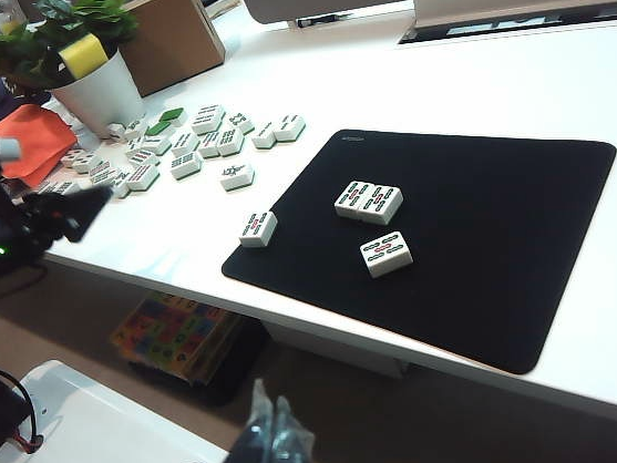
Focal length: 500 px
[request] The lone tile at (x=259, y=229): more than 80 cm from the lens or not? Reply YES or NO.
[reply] NO
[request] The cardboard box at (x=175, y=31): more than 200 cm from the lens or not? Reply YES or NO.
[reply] NO
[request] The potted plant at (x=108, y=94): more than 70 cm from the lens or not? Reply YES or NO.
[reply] YES
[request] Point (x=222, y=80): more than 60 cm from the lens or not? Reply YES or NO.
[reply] YES
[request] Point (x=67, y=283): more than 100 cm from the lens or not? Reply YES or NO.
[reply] YES
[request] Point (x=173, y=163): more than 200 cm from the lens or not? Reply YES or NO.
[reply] NO
